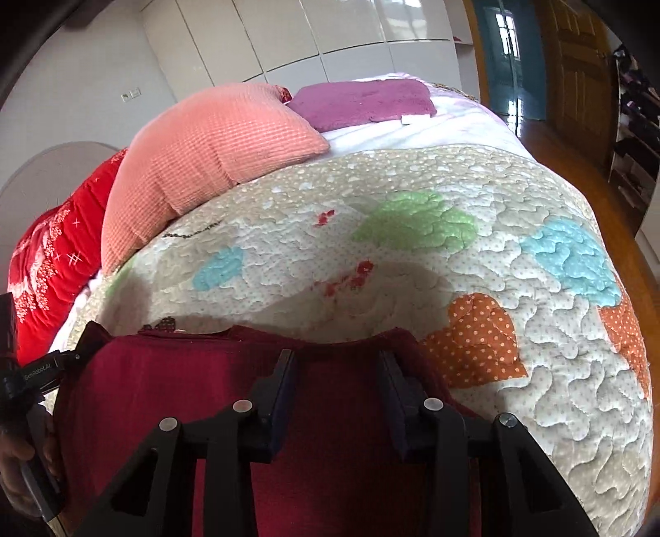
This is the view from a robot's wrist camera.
<question>which is deeper the surface at x=155, y=300 or the pink pillow seen at x=206, y=152
a) the surface at x=155, y=300
b) the pink pillow seen at x=206, y=152</question>
<answer>b</answer>
<question>distance from camera to the surface at x=208, y=222?
a) 18.2 inches
b) 7.0 inches
c) 11.3 inches</question>
<answer>c</answer>
<question>Compute the depth of the surface at x=438, y=321 in camera coordinates.
a) 0.6 inches
b) 5.0 inches
c) 1.2 inches
d) 2.5 inches</question>
<answer>b</answer>
<question>Which one is less deep in the scene, the surface at x=422, y=95 or the surface at x=429, y=452?
a) the surface at x=422, y=95
b) the surface at x=429, y=452</question>
<answer>b</answer>
<question>Which one is more in the foreground, the surface at x=171, y=334 or the surface at x=234, y=283?
a) the surface at x=234, y=283
b) the surface at x=171, y=334</question>
<answer>b</answer>
<question>Report the point-to-point distance between the pink pillow seen at x=206, y=152 and the surface at x=208, y=222.
a) 3.8 inches
b) 6.8 inches</question>
<answer>a</answer>
<question>Using depth, how far is the surface at x=422, y=95 from the surface at x=438, y=321?
a) 39.4 inches
b) 19.7 inches</question>
<answer>b</answer>
